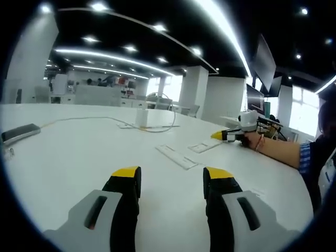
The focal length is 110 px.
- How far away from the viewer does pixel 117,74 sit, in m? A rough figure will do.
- 4.73m
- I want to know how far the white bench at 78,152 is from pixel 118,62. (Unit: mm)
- 5455mm
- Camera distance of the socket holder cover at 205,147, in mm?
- 328mm
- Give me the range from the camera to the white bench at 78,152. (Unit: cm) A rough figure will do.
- 16cm
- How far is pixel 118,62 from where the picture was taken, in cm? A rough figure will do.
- 420cm
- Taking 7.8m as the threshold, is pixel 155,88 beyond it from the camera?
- no
